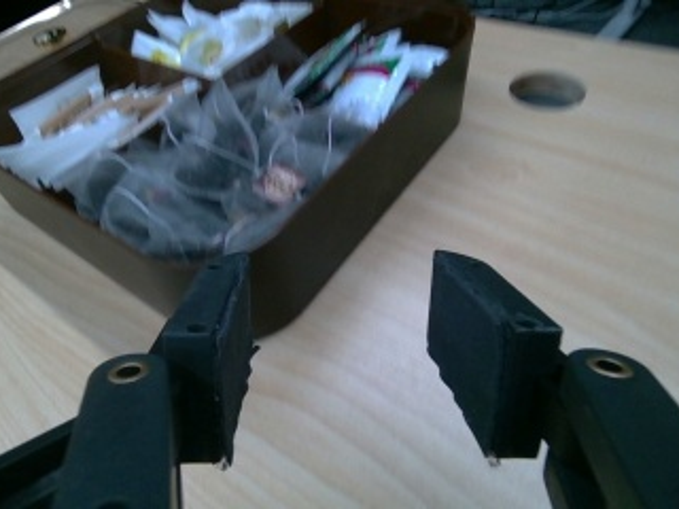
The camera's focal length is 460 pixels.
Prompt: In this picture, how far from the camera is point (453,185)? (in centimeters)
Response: 28 cm

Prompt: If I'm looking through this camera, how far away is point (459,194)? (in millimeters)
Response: 277 mm

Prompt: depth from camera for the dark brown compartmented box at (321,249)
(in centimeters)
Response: 22 cm

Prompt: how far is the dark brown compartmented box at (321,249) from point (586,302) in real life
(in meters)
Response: 0.13 m

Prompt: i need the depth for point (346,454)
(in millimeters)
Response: 186 mm

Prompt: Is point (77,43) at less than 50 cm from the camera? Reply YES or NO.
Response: YES

